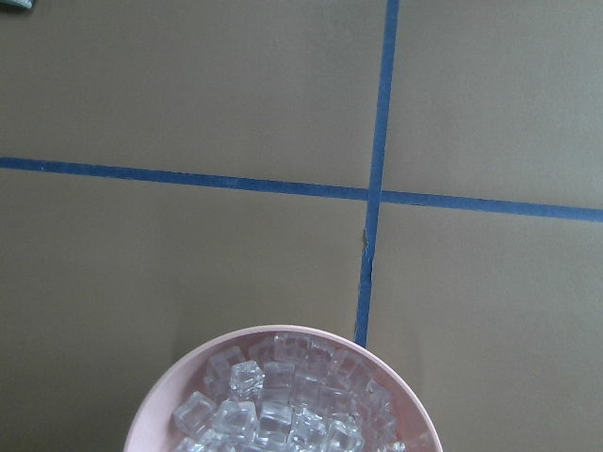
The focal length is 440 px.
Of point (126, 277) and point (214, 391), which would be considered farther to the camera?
point (126, 277)

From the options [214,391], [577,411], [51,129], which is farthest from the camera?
[51,129]

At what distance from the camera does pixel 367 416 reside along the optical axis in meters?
0.312

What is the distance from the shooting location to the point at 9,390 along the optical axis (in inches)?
14.81

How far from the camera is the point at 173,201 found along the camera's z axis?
37.6 cm

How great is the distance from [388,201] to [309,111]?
10.2 centimetres

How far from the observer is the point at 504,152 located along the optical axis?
0.362 meters

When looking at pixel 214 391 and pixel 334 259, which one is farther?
pixel 334 259

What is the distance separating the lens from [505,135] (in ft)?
1.189

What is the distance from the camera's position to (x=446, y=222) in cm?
36.2

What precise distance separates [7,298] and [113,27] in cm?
25.6

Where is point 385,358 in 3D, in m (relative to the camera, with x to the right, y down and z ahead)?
(0.069, 0.111, 0.360)

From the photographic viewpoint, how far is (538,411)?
1.154 feet

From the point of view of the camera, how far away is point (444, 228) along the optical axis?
1.188 ft

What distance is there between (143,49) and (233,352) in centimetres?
27.1

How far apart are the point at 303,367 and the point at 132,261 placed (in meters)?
0.175

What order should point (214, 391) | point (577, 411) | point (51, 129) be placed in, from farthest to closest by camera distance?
point (51, 129)
point (577, 411)
point (214, 391)

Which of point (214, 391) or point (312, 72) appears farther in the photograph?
point (312, 72)

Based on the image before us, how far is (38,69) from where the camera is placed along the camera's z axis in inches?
15.27

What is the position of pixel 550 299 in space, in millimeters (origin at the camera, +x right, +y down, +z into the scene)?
(203, 62, 355)

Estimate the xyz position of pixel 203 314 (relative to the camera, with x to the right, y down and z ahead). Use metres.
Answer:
(-0.084, 0.076, 0.370)

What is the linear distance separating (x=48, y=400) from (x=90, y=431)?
4.6 cm

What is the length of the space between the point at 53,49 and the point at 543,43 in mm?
425
